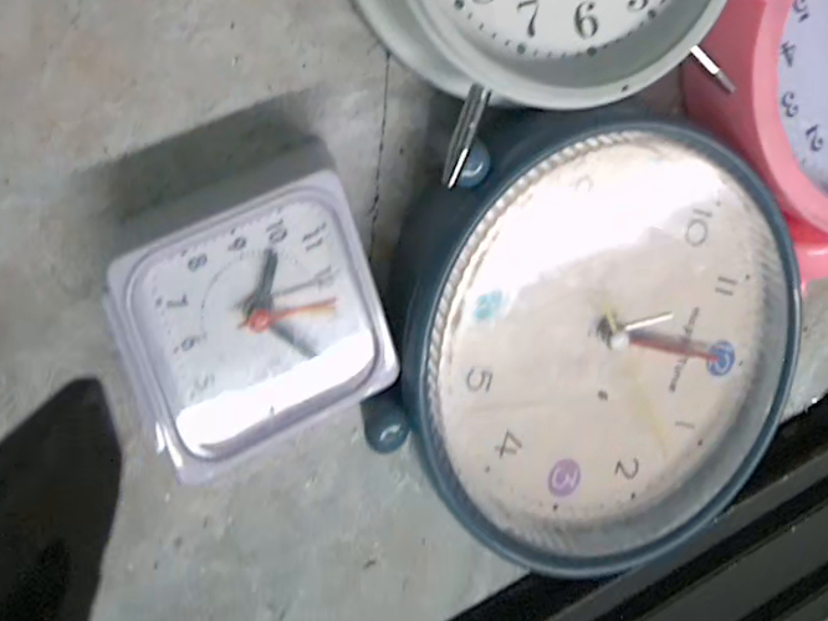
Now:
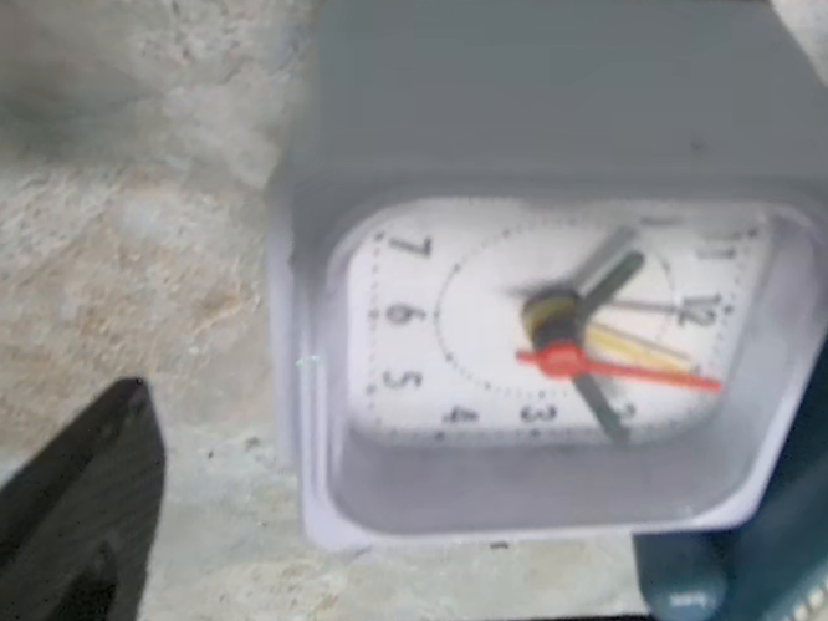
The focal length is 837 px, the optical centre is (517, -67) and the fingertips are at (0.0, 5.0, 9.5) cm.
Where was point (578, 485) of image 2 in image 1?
[308, 391]
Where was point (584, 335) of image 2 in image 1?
[272, 307]
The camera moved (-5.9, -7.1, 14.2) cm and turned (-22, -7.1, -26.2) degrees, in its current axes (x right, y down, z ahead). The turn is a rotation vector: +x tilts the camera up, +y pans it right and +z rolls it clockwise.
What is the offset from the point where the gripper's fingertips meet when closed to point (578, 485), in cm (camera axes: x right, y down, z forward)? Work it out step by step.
In image 1: (308, 391)
Lens distortion: small
With the camera's turn undone = (308, 391) rotated by (22, 7.1, 26.2) degrees = (338, -62)
Disparity in y = -62 - 485 = -547 px
Pixels from centre = -62 - (-67) = 5 px
Depth = (focal length * move down - pixels from centre * move ahead) / disparity = (837 * (-7.1) - 5 * 14.2) / (-547) = (-5942.7 - 71) / (-547) = -6013.7 / (-547) = 11.0 cm
Right of the camera ≈ 0.8 cm
Down from the camera ≈ 6.8 cm
Offset = (right, down, depth) - fingertips = (0.8, 6.8, 11.0) - (0.0, 5.0, 9.5) = (0.8, 1.8, 1.5) cm
Between the fingers? no
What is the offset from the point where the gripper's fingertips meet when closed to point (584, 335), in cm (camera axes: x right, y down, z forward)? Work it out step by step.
In image 1: (272, 307)
Lens distortion: small
With the camera's turn undone = (272, 307) rotated by (22, 7.1, 26.2) degrees = (334, -140)
Disparity in y = -140 - 335 = -475 px
Pixels from centre = -140 - (-67) = -73 px
Depth = (focal length * move down - pixels from centre * move ahead) / disparity = (837 * (-7.1) - (-73) * 14.2) / (-475) = (-5942.7 - (-1036.6)) / (-475) = -4906.1 / (-475) = 10.3 cm
Right of the camera ≈ 0.8 cm
Down from the camera ≈ 4.6 cm
Offset = (right, down, depth) - fingertips = (0.8, 4.6, 10.3) - (0.0, 5.0, 9.5) = (0.8, -0.4, 0.8) cm
Between the fingers? maybe
